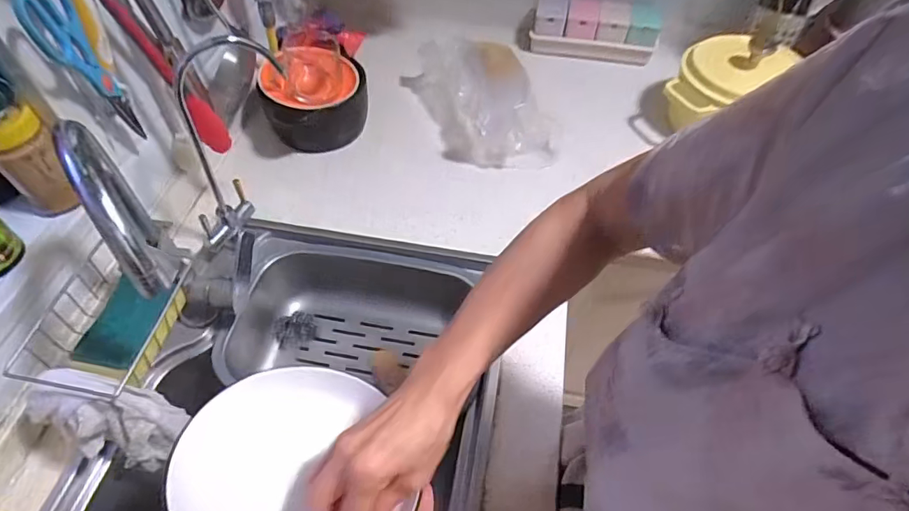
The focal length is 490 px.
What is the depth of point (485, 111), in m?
0.825
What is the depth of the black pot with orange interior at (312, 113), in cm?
82.0
